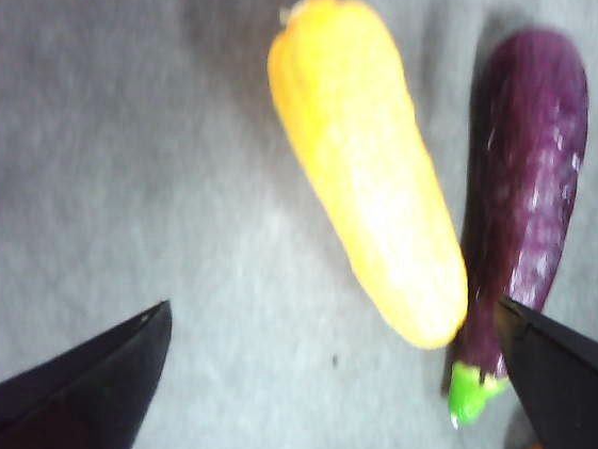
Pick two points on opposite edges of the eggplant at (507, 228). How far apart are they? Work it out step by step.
Actual span ≈ 4.4 cm
Endpoints: (464, 224), (566, 234)
Apparent span = √((566 − 464)² + (234 − 224)²) = 102 px
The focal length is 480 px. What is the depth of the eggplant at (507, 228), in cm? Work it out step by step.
Distance = focal length × actual span / apparent span = 480 × 4.4 / 102 = 20.7 cm
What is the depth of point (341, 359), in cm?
21.0
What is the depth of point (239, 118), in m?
0.175
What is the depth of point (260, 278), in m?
0.188
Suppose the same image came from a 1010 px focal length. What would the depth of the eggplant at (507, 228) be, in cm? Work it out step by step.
Distance = focal length × actual span / apparent span = 1010 × 4.4 / 102 = 43.6 cm
